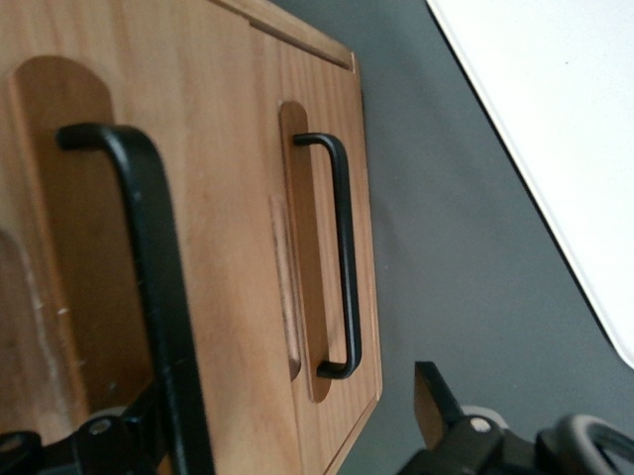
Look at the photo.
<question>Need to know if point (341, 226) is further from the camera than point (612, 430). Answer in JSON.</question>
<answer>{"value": true}</answer>
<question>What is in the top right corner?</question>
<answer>It is a flat, white panel with a dark edge and a rounded corner.</answer>
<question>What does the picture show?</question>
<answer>A close, tilted view of light wooden furniture with black bar handles, beside a grey surface and a white panel, with parts of a black gripper at the bottom edge.</answer>
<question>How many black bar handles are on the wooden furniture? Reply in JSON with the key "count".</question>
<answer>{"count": 2}</answer>
